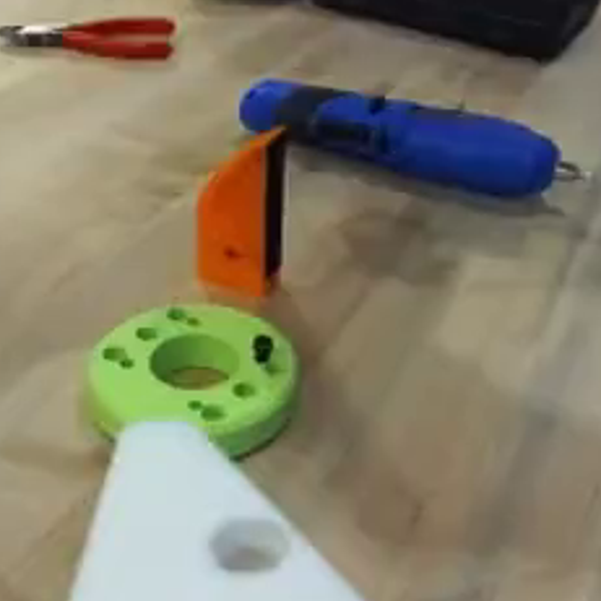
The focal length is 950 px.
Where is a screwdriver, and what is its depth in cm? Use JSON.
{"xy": [459, 149], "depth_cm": 57.2}
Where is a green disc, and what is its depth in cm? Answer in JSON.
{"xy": [193, 362], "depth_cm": 42.8}
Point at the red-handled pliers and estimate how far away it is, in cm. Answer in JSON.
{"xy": [128, 37], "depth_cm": 74.8}
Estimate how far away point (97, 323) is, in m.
0.46
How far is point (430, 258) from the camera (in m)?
0.53
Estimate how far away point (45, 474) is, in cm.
37.6
